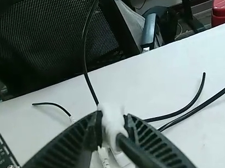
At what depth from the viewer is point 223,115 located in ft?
0.935

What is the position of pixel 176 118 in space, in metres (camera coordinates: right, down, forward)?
(0.080, 0.042, 0.310)

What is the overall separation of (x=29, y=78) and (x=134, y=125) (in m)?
0.635

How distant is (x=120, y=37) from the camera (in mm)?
603

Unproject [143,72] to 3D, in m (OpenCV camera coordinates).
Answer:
(0.051, -0.019, 0.406)

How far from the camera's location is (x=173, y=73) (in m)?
0.374

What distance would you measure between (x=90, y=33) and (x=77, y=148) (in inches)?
19.77

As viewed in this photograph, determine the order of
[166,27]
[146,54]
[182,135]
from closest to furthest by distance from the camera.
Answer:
[182,135], [146,54], [166,27]

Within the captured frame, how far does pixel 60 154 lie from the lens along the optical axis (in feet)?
0.327

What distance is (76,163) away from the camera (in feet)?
0.318

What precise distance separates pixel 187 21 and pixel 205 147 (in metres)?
1.448

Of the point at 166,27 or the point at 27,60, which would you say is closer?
the point at 27,60

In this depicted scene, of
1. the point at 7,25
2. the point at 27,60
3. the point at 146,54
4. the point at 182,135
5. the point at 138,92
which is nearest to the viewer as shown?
the point at 182,135

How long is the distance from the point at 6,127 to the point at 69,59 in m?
0.261

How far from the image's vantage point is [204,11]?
1.636 meters

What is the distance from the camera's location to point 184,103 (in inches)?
12.69

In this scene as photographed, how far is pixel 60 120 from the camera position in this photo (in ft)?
1.306

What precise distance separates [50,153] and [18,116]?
38.5cm

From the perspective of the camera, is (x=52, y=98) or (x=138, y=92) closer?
(x=138, y=92)

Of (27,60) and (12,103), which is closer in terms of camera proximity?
(12,103)

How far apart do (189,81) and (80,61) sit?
1.212 ft

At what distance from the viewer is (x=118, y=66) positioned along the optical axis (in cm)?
44.9

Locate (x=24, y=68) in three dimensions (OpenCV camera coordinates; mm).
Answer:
(-232, -42, 665)
